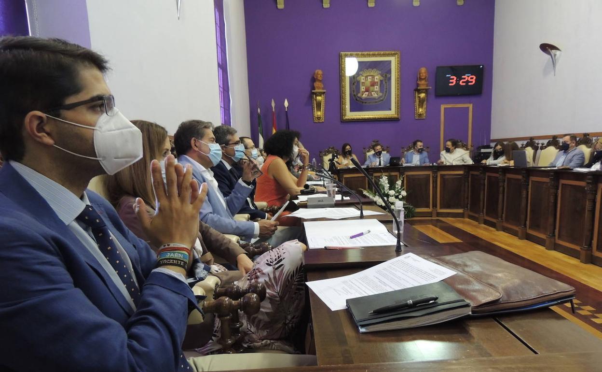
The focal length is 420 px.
Q: How long is the black ballpoint pen at 404,304, in mm? No need to be exact. Answer in JSON.
A: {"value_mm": 128}
Q: Estimate depth: the white ffp2 mask at 113,142. Measure in mm. No need to be exact. Answer in JSON.
A: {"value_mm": 776}
Q: Can u tell how long the white ffp2 mask at 113,142 is
Measure in mm. No need to be exact. Answer in JSON.
A: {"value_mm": 195}
Q: Determine the physical width of the white ffp2 mask at 113,142. Measure in mm. No need to be exact. Answer in JSON.
A: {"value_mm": 106}
